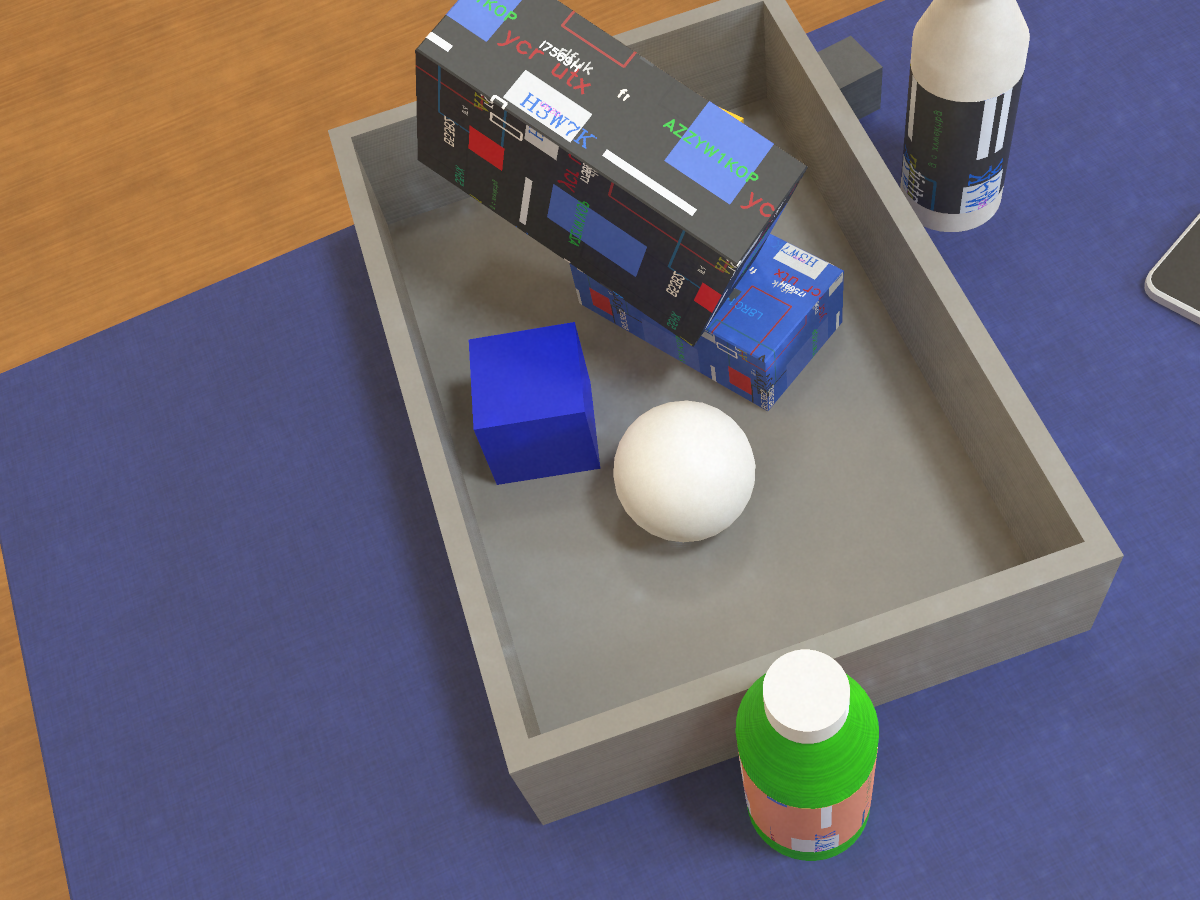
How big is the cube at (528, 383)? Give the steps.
Real span ≈ 7.5 cm
Endpoints: (520, 331), (543, 477)
Span in the image = √((543 − 520)² + (477 − 331)²) = 148 px
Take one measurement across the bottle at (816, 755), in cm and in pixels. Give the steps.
Real span ≈ 5.0 cm
Endpoints: (739, 755), (876, 755)
Span in the image = 876 − 739 = 137 px
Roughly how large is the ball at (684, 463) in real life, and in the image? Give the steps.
Real span ≈ 6.4 cm
Endpoints: (684, 401), (684, 541)
Span in the image = 541 − 401 = 140 px
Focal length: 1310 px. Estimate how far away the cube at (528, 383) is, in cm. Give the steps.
Depth = focal length × real span / span in the image = 1310 × 7.5 / 148 = 66.4 cm
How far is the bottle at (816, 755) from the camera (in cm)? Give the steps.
Depth = focal length × real span / span in the image = 1310 × 5.0 / 137 = 47.8 cm
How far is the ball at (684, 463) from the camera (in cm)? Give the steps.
Depth = focal length × real span / span in the image = 1310 × 6.4 / 140 = 59.9 cm
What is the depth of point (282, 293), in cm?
75.8
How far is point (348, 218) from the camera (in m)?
1.687
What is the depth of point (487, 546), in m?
0.650
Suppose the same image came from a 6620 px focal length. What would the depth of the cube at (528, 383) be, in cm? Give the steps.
Depth = focal length × real span / span in the image = 6620 × 7.5 / 148 = 335.5 cm
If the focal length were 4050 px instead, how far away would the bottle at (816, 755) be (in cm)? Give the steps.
Depth = focal length × real span / span in the image = 4050 × 5.0 / 137 = 147.8 cm
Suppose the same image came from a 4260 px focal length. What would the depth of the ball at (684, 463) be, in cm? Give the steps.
Depth = focal length × real span / span in the image = 4260 × 6.4 / 140 = 194.7 cm
